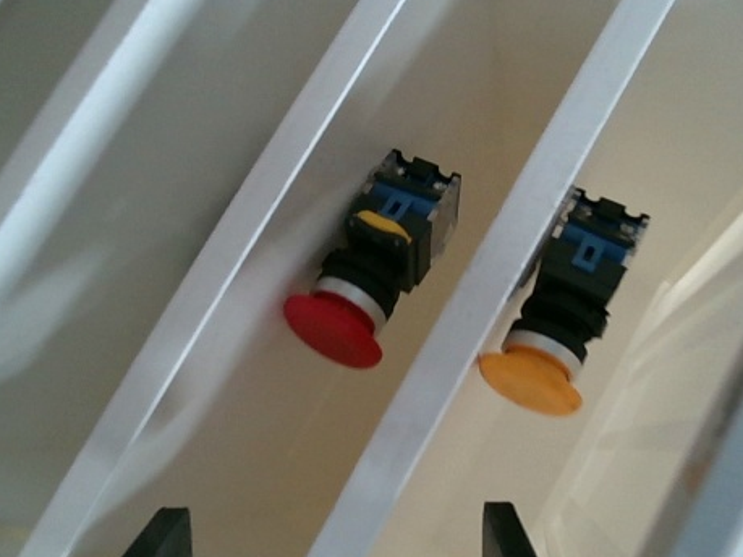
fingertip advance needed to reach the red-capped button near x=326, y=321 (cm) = 5
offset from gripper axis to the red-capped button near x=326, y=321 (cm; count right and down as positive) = -1, -5
